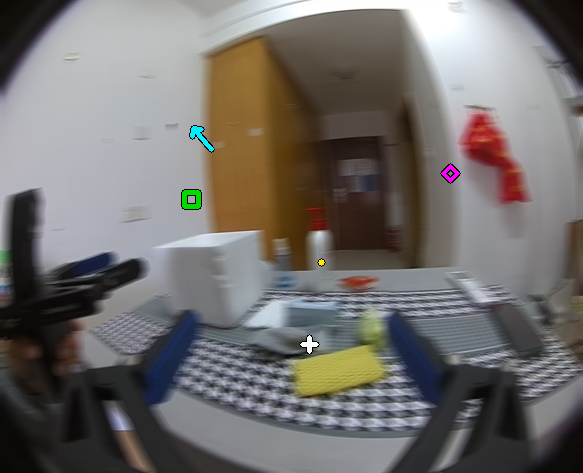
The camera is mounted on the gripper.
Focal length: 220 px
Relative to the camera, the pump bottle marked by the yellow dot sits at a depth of 50.6cm.
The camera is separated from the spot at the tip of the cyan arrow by 150.5cm.
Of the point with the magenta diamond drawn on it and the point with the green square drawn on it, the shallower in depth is the point with the magenta diamond drawn on it.
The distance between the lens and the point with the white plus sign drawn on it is 30.4cm.
